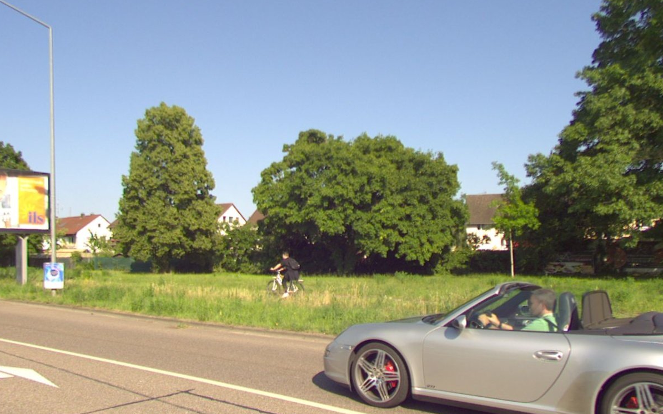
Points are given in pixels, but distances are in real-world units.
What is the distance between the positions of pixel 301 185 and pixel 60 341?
27.6 meters

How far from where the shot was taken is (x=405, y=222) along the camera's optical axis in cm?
3790

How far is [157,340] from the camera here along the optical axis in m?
10.3

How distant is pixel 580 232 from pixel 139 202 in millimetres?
36697

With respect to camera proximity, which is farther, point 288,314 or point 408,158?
point 408,158

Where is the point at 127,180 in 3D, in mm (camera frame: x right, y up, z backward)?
(-16986, 2161, -45143)

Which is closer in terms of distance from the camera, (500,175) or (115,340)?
(115,340)

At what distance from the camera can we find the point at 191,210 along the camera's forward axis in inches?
1872

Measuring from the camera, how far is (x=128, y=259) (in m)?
50.8

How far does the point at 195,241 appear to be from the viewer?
47357 mm

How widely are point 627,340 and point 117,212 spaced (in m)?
47.3

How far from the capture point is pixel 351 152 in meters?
36.4

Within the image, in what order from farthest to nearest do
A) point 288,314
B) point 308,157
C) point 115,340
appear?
point 308,157
point 288,314
point 115,340

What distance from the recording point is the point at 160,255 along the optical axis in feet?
150

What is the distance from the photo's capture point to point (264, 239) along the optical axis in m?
50.8

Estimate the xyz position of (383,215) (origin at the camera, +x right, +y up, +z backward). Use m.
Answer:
(3.34, -0.54, -36.56)

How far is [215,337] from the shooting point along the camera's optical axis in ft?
35.2

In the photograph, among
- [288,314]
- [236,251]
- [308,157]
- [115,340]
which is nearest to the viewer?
[115,340]

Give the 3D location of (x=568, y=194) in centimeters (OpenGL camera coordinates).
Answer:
(1679, 78, -4108)

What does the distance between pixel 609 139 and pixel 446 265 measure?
1614 centimetres

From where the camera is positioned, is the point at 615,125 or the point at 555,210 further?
the point at 555,210

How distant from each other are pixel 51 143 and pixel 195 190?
28.3m

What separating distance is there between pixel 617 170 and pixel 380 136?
1510cm
